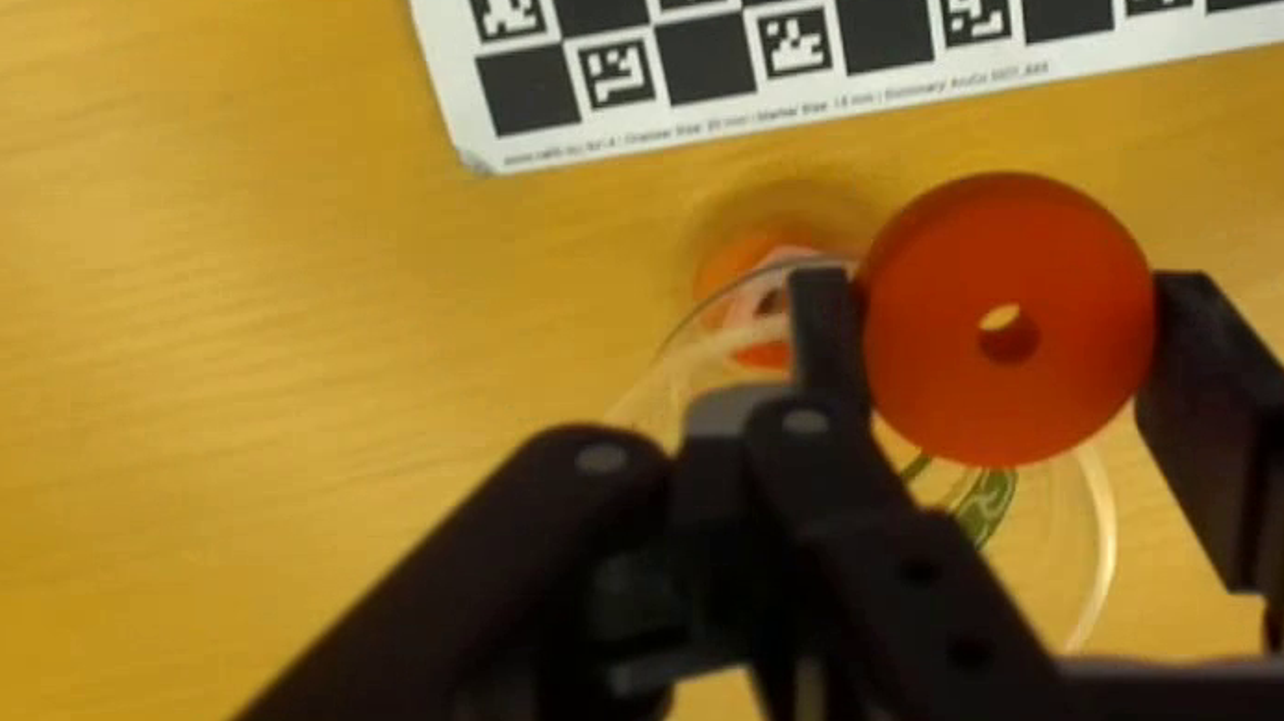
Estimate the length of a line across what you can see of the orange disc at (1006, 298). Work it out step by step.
Physical span ~ 3.6 cm
Edges: (995, 174), (1022, 464)
Span in the image = sqrt((1022 - 995)**2 + (464 - 174)**2) = 291 px
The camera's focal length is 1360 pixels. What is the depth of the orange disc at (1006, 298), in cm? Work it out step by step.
Distance = focal length * physical span / span in the image = 1360 * 3.6 / 291 = 16.8 cm
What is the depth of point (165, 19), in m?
0.302
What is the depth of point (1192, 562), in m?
0.366
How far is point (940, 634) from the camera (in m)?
0.091
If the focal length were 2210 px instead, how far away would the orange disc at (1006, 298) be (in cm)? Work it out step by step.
Distance = focal length * physical span / span in the image = 2210 * 3.6 / 291 = 27.3 cm
